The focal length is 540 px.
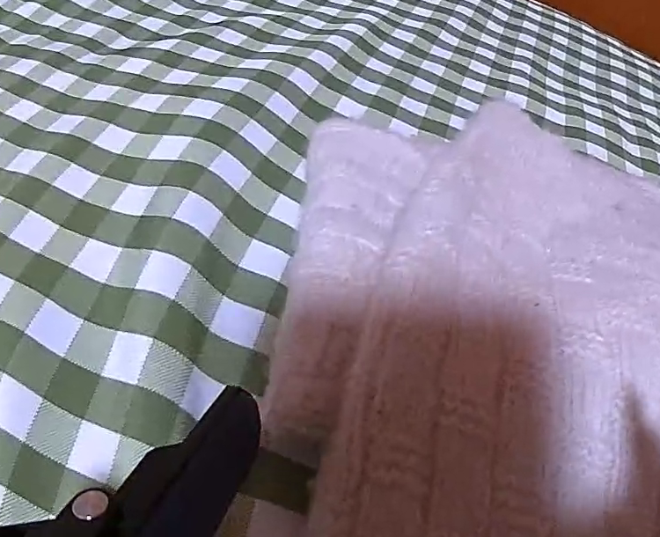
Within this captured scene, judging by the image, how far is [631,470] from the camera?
0.432 ft

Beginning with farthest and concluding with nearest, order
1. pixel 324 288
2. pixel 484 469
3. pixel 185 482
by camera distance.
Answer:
pixel 324 288 > pixel 484 469 > pixel 185 482

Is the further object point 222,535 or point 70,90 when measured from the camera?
point 70,90

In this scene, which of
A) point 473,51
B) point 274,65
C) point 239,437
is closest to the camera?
point 239,437

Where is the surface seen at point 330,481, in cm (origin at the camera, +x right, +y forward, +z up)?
(-0.2, 12.7, -5.2)

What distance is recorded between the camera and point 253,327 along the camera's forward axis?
17.8cm

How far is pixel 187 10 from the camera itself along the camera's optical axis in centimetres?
32.7

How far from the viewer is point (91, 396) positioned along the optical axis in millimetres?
150

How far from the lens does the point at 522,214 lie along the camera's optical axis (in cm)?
20.0

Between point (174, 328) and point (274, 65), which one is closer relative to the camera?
point (174, 328)

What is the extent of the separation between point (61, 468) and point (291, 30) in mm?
287

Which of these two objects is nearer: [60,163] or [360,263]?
[360,263]

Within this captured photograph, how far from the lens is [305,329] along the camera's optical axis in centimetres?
15.9

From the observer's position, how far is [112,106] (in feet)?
0.768

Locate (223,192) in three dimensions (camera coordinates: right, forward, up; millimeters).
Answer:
(-42, 207, 28)

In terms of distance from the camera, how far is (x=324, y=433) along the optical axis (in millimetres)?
144

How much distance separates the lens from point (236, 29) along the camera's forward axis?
1.020 feet

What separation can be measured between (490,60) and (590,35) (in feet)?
0.556

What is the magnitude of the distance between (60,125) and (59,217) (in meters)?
0.060

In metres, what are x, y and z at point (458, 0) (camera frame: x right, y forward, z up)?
(0.102, 0.426, 0.235)

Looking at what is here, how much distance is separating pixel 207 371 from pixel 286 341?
0.028m

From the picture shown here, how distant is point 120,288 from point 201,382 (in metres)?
0.043

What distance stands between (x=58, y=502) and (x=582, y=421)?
152mm
